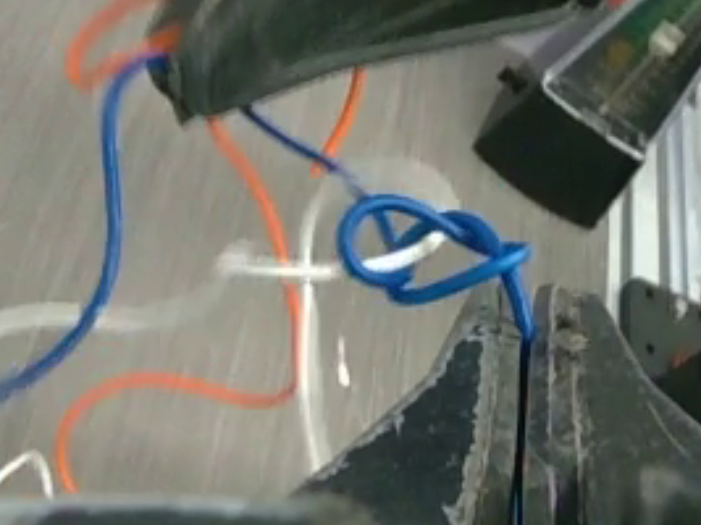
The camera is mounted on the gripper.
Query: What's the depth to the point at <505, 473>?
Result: 8.4 centimetres
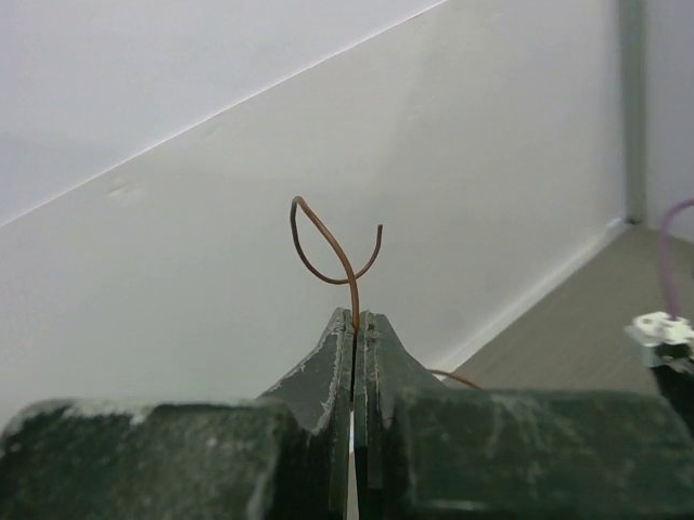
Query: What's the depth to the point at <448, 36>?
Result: 65.0 centimetres
